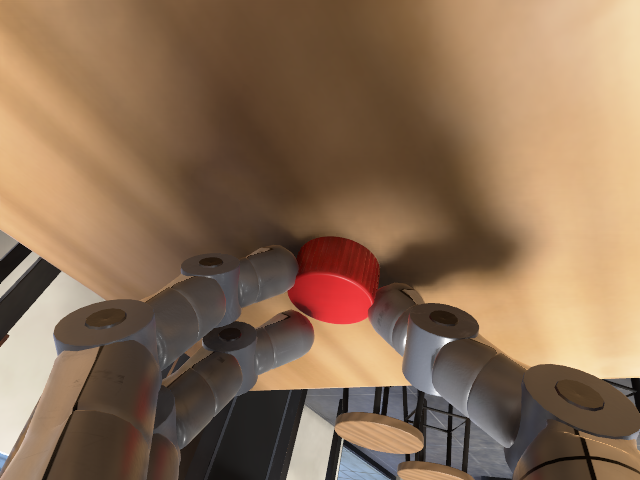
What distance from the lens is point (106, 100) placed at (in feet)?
0.34

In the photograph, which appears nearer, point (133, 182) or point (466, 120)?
point (466, 120)

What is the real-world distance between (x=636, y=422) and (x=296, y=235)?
95 millimetres

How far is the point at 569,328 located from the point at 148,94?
15.5 cm

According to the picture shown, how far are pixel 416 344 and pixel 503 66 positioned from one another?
0.07 meters

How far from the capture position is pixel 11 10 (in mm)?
90

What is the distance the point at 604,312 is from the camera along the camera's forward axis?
122mm

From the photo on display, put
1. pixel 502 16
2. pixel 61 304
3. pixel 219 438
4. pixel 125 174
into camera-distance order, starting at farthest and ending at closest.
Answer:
pixel 61 304, pixel 219 438, pixel 125 174, pixel 502 16

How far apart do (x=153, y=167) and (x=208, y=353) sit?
61mm

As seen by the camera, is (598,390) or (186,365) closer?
(598,390)

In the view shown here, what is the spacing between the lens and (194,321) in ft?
0.28

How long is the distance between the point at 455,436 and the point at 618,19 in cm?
269.0

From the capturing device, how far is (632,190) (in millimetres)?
89

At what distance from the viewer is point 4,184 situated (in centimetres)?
14.3

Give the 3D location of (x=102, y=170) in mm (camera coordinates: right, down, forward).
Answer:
(-73, -23, 125)

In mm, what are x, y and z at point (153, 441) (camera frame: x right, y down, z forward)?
(-34, 41, 76)

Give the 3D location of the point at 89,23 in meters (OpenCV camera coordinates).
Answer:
(-0.055, -0.052, 0.088)

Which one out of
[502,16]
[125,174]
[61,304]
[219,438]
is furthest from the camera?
[61,304]

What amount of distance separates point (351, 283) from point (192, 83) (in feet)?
0.23

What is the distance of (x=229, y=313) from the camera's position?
0.10 meters

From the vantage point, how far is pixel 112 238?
15.4 centimetres

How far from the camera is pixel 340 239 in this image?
12.2 cm

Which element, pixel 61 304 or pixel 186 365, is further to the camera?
pixel 61 304
